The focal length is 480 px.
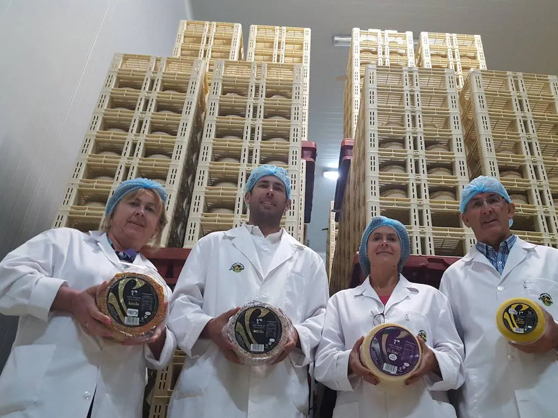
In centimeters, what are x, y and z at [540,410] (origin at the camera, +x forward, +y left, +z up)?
(267, -147, -113)

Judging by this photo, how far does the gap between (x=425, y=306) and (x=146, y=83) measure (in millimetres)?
3714

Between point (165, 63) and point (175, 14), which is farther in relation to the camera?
point (175, 14)

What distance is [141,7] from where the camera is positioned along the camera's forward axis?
777 cm

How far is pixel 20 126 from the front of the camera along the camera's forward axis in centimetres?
456

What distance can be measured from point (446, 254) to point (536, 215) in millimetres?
842

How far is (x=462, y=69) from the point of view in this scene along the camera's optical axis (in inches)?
276

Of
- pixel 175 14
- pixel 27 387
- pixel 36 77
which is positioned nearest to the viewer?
pixel 27 387

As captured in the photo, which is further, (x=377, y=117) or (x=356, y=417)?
(x=377, y=117)

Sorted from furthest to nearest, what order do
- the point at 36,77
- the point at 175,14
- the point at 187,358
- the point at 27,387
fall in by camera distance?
the point at 175,14
the point at 36,77
the point at 187,358
the point at 27,387

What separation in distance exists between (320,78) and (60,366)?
34.6 feet

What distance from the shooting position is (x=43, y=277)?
2.69 metres

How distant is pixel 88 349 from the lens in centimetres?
266

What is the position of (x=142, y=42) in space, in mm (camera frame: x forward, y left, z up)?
(7879, 2216, 2718)

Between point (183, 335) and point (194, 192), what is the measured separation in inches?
68.7

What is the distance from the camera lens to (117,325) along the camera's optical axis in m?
2.55

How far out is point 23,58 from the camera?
15.0ft

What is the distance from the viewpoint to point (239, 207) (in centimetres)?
425

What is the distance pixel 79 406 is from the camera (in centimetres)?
247

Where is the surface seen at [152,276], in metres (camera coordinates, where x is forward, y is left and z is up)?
(3.00, 0.78, -0.42)

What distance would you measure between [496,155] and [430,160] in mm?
634

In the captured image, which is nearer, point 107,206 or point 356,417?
point 356,417

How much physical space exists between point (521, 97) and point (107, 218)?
4400mm
